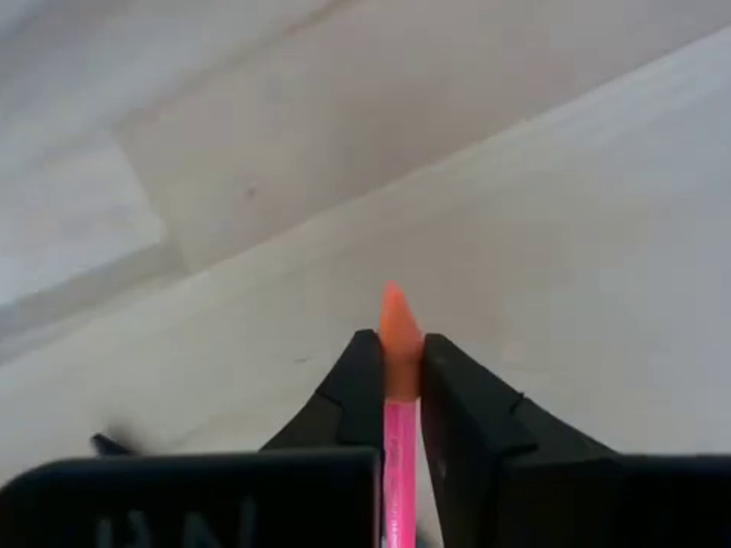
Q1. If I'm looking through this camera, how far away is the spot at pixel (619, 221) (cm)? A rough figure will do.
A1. 15

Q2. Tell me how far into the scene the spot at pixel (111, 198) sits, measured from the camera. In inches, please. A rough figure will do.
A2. 6

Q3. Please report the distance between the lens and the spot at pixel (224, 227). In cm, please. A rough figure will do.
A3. 15

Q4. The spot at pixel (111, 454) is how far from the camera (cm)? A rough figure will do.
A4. 17

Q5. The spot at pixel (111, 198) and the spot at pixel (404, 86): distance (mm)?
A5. 94

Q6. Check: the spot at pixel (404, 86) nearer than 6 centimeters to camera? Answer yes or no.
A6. no

